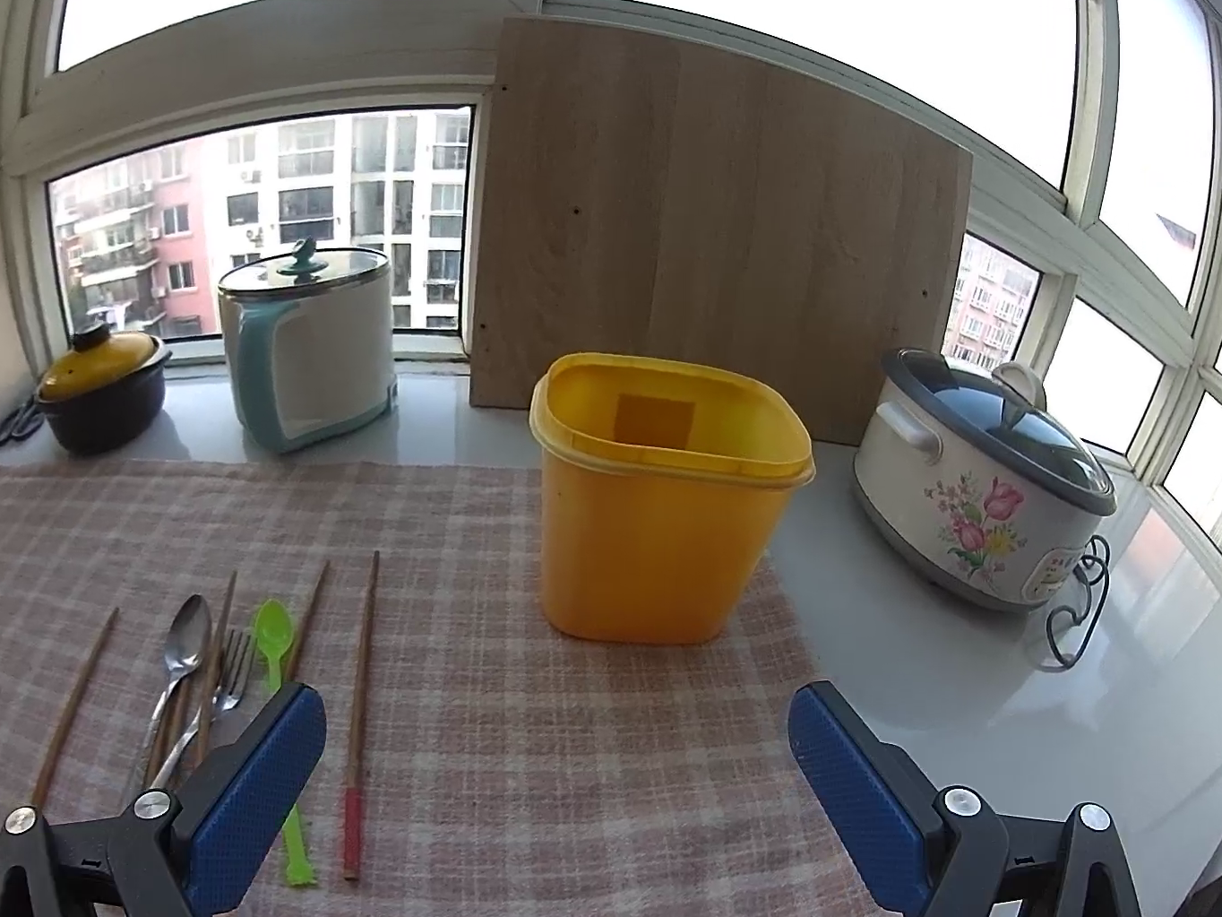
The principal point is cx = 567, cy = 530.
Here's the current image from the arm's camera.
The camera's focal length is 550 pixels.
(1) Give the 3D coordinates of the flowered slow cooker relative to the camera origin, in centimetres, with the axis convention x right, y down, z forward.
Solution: 32.8, -2.1, 32.5
